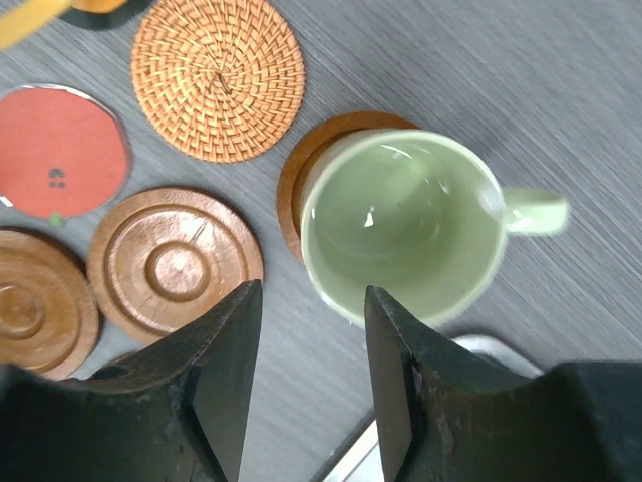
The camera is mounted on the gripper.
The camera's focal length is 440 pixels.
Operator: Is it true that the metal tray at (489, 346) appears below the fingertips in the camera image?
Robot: yep
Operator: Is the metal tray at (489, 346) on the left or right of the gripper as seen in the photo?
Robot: right
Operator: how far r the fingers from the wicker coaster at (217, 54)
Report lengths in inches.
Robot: 6.5 in
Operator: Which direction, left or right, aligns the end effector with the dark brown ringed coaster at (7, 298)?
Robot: left
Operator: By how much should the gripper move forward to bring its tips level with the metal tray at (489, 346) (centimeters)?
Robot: 5.3 cm
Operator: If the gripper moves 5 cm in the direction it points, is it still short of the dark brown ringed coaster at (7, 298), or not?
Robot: yep
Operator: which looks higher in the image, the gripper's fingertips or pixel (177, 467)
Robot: the gripper's fingertips
